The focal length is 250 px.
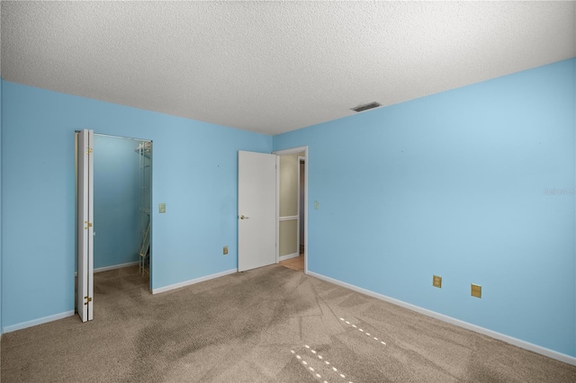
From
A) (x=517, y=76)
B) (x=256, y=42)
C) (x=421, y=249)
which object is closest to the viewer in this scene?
(x=256, y=42)

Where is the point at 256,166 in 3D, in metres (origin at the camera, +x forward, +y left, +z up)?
(4.46, 0.55, 0.44)

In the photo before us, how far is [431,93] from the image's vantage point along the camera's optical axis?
275 centimetres

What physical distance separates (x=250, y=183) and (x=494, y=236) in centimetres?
332

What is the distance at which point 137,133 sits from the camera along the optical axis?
324 cm

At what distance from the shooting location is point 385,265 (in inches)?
125

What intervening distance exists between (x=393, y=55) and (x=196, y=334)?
2990mm

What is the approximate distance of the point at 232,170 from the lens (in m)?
4.23

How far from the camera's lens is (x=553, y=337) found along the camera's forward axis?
2.09 m

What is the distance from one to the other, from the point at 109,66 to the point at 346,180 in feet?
9.55

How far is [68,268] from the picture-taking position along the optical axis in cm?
277

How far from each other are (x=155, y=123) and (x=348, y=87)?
2.53 metres

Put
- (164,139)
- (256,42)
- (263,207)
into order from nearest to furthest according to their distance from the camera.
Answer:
(256,42) → (164,139) → (263,207)

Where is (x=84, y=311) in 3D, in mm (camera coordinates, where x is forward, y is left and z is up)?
(2605, 2097, -1236)

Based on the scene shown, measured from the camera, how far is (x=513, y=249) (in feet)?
7.46

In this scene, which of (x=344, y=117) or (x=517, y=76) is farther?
(x=344, y=117)

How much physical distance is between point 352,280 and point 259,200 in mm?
2015

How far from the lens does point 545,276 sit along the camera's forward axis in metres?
2.12

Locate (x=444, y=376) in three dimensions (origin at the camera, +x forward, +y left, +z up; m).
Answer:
(1.88, -1.16, -1.37)

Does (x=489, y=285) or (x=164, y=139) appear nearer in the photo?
(x=489, y=285)

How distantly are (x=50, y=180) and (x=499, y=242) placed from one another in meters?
4.49

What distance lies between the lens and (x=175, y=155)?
3.57 metres

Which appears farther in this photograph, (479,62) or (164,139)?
(164,139)
